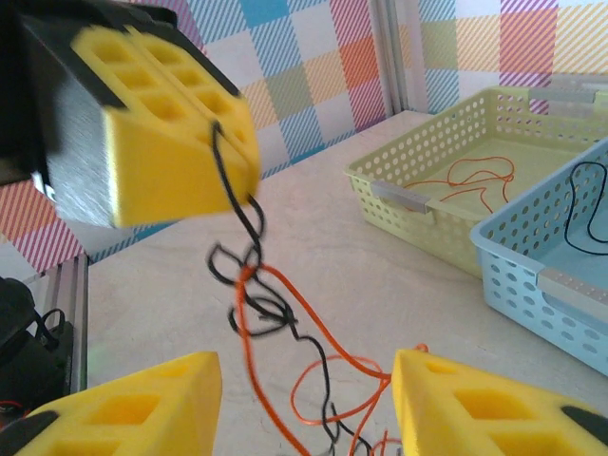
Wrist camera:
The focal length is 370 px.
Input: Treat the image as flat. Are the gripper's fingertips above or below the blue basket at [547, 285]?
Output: Below
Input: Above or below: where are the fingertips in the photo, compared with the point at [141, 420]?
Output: Above
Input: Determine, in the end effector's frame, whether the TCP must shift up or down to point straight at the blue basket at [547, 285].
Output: Down
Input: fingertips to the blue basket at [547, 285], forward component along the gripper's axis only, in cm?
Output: 13.6 centimeters
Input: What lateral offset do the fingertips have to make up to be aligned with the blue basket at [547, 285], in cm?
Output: Right 16.1 centimeters
